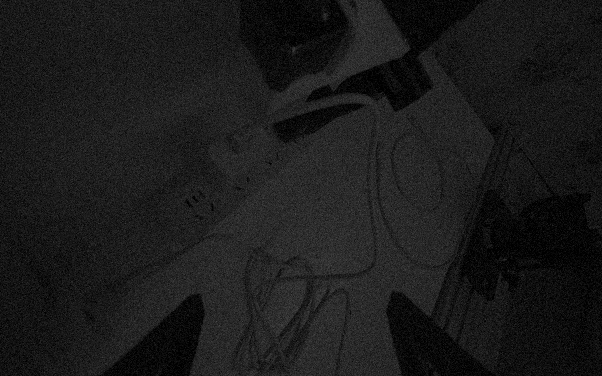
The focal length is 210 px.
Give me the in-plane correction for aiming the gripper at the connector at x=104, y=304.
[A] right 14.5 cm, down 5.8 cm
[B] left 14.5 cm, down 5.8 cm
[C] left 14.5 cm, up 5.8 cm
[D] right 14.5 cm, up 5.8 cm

[B]

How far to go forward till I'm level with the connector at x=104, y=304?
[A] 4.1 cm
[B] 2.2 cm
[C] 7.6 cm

[A]

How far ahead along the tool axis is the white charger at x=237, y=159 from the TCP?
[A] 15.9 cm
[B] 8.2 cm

[B]

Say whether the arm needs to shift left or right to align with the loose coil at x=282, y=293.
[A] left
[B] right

[A]

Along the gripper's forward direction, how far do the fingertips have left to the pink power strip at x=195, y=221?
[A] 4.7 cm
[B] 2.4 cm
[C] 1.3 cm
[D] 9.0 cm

[D]

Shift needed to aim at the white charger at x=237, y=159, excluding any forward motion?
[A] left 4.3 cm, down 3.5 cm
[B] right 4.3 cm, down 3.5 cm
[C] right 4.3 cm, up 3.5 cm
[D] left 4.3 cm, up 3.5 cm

[D]

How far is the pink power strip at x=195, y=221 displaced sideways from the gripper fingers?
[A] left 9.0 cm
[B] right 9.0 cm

[A]

